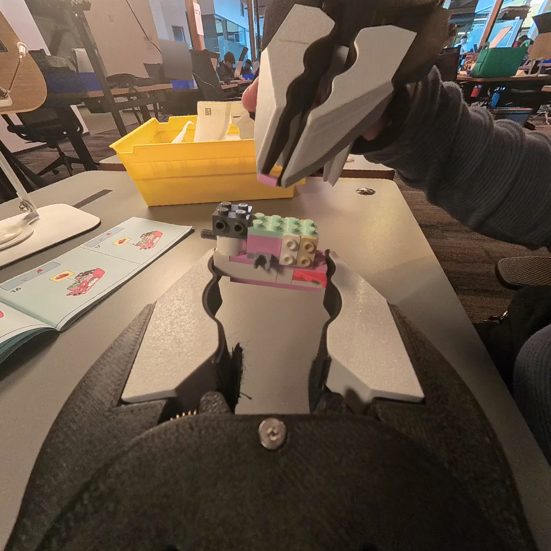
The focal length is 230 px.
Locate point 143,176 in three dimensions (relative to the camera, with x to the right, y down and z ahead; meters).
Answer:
(-0.212, -0.159, 0.373)

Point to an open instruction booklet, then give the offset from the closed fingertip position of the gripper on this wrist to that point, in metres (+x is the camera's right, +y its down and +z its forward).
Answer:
(89, 268), offset (-0.226, 0.007, 0.129)

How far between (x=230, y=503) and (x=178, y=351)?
0.138 ft

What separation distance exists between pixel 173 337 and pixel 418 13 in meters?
0.19

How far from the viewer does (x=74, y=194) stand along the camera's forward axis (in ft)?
1.56

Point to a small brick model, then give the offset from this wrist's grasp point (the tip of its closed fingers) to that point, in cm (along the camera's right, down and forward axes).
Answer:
(268,253), offset (-0.4, 0.5, -4.4)

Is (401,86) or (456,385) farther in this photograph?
(401,86)

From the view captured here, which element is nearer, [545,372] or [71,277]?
[545,372]

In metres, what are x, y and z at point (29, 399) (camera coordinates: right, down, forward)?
(-0.178, 0.089, 0.167)

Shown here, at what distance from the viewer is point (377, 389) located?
0.06 meters

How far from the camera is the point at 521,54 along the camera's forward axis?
8.727ft

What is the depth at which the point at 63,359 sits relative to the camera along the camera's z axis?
7.50 inches

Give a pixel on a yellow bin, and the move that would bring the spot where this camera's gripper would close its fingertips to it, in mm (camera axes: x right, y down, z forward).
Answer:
(193, 167), offset (-130, -157, 215)

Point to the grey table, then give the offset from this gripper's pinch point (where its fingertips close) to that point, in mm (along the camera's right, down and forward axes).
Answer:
(372, 238), offset (133, -35, 164)

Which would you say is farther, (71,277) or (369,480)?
(71,277)

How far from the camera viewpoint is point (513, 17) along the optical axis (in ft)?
10.52

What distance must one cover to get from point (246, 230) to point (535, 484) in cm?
20.5

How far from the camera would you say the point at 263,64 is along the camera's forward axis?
0.11m

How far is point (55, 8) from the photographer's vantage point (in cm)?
292.0

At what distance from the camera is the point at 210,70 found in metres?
1.91

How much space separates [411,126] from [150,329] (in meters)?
0.23
